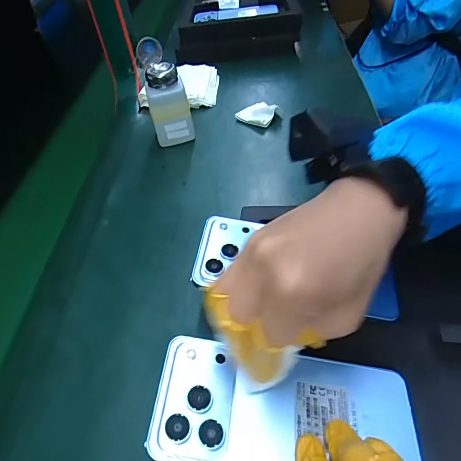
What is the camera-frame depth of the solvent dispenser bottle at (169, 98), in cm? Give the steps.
Edge pixels: (148, 36), (179, 145)
Real size parallel to the image plane ≈ 15.0 cm
Size in the image = √((179 − 148)² + (145 − 36)²) = 113 px
Focal length ≈ 390 px
Distance from the camera = focal length × real size / size in the image = 390 × 15.0 / 113 = 51.8 cm
